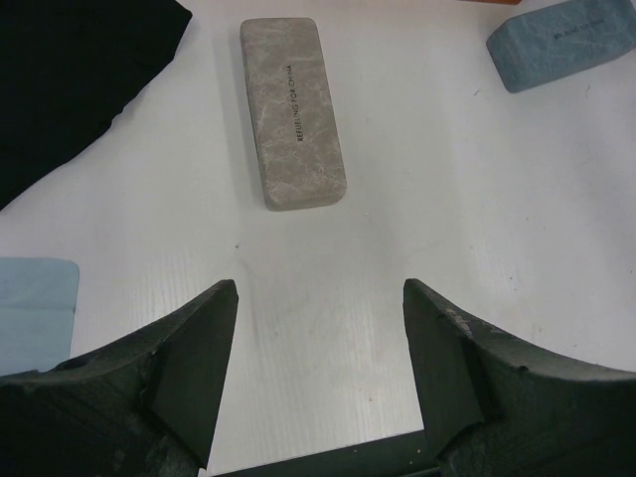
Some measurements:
**Question:** please estimate depth for the pale blue cloth at x=35, y=308
[A] 0.62 metres
[B] 0.29 metres
**Answer:** [B]

**Question:** Distance of the spot at x=138, y=301 from the lens?
[A] 0.30 metres
[B] 0.15 metres
**Answer:** [A]

**Question:** Of the spot at x=214, y=409 and the spot at x=63, y=343, which sits deeper in the scene?
[A] the spot at x=63, y=343
[B] the spot at x=214, y=409
**Answer:** [A]

